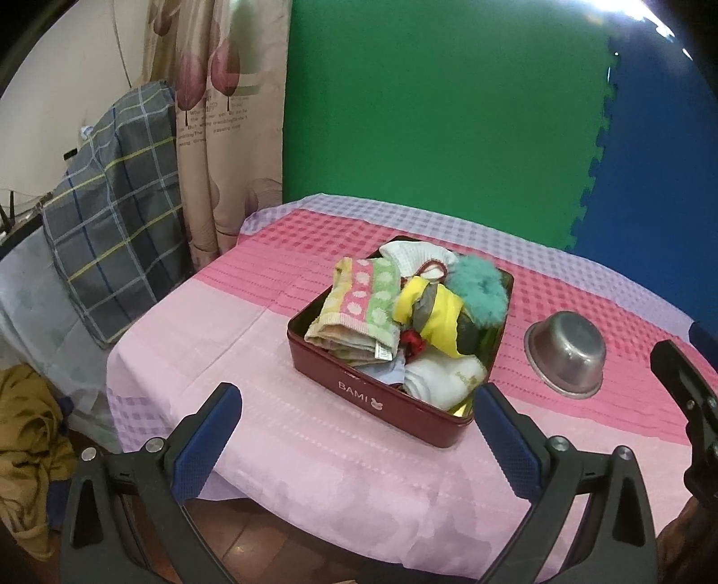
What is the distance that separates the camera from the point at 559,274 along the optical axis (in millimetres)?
425

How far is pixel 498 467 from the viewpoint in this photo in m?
0.18

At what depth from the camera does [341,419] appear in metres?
0.22

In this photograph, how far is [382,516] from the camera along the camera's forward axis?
15.8 cm

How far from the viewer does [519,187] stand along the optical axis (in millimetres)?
481

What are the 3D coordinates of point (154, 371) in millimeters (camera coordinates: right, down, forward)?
(-229, 75, 244)

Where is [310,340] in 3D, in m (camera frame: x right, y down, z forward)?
(-0.038, 0.029, 0.222)

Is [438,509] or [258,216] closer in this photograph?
[438,509]

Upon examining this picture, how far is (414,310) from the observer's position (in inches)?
8.41

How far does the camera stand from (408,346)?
22.7 centimetres

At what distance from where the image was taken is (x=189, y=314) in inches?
12.55

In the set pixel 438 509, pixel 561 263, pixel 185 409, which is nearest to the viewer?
pixel 438 509

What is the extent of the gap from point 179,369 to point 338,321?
0.20m

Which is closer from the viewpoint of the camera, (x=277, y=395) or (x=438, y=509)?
(x=438, y=509)

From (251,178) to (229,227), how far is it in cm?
13.3

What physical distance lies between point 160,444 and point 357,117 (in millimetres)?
680

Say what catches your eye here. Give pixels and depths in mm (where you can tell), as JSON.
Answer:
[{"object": "upturned steel bowl", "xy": [568, 353], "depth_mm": 235}, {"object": "plaid-covered chair", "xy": [112, 216]}, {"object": "folded pink-green towel", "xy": [359, 310], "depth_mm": 225}, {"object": "dark red tin", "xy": [382, 398], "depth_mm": 205}, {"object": "curtain", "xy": [216, 135], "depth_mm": 436}, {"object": "mustard cloth", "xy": [23, 431]}]

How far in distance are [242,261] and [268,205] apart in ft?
1.06
